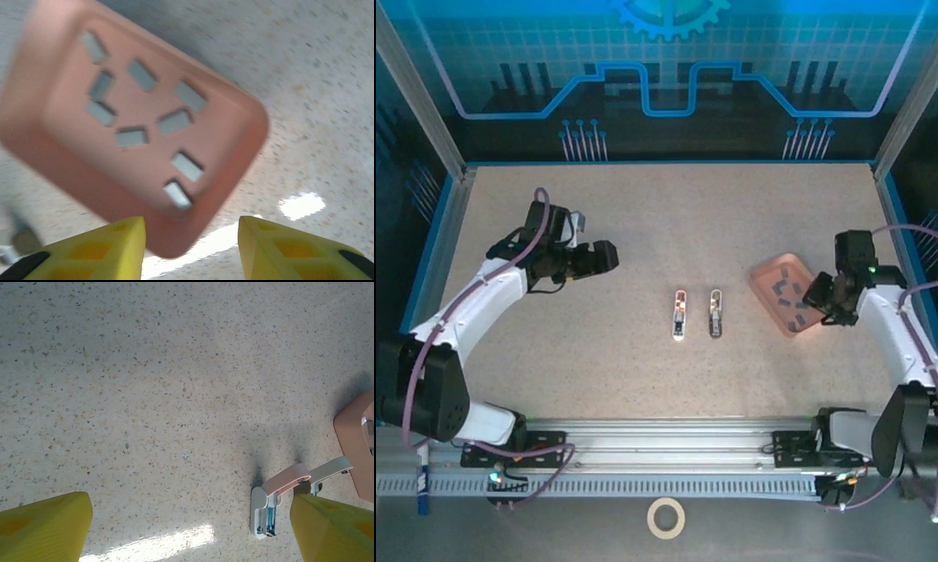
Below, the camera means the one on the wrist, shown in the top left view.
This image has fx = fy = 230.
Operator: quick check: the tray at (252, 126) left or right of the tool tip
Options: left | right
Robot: right
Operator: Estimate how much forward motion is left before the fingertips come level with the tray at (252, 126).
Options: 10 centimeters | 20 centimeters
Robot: 10 centimeters
